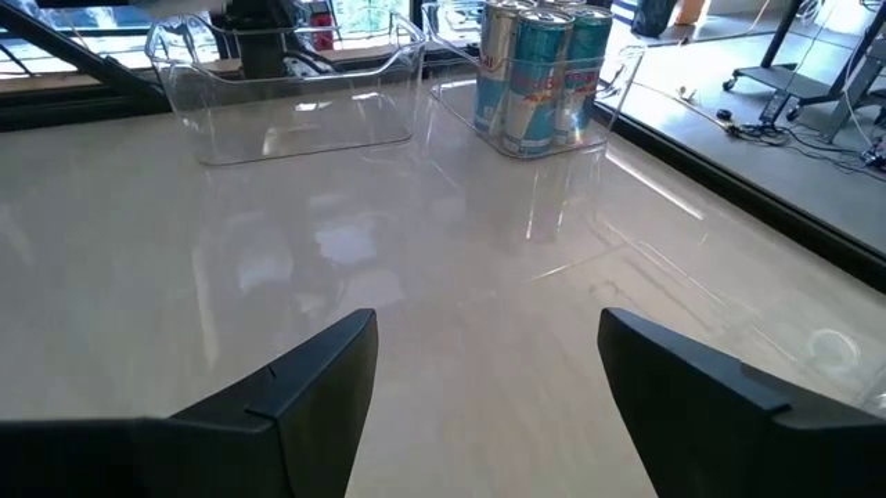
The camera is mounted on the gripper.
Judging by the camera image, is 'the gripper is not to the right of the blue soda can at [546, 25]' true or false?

true

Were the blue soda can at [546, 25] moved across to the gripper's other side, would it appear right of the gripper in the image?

no

